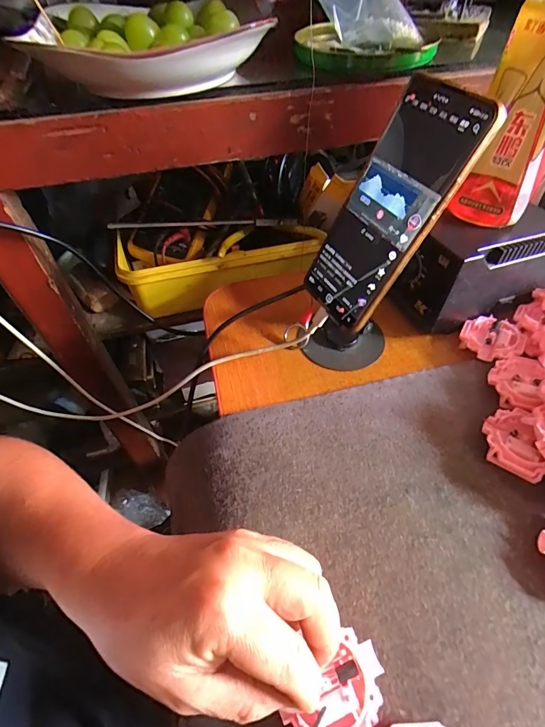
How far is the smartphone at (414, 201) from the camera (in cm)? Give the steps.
Opposite edges: (464, 89), (320, 305)
Physical span across the view ≈ 19.1 cm
Span in pixels = √((464 - 320)² + (305 - 89)²) = 260 px
Focal length ≈ 380 px
Distance from the camera = focal length × physical span / span in pixels = 380 × 19.1 / 260 = 27.9 cm
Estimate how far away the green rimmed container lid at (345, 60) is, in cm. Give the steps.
Opposite edges: (293, 40), (433, 59)
Physical span across the view ≈ 13.2 cm
Span in pixels = √((433 - 293)² + (59 - 40)²) = 141 px
Distance from the camera = focal length × physical span / span in pixels = 380 × 13.2 / 141 = 35.6 cm
